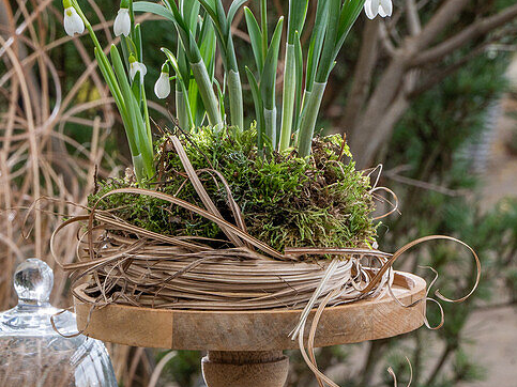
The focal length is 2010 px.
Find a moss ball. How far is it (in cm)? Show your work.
Pixel: (256, 189)
Edge pixels: (103, 182), (371, 201)
Size in pixels = √((371 - 103)² + (201 - 182)²) = 269 px
Physical size ≈ 15.0 cm
Depth = focal length × physical size / size in pixels = 2010 × 15.0 / 269 = 112.1 cm
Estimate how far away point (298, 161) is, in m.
1.13
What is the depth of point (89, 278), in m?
1.14
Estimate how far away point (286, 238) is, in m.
1.10
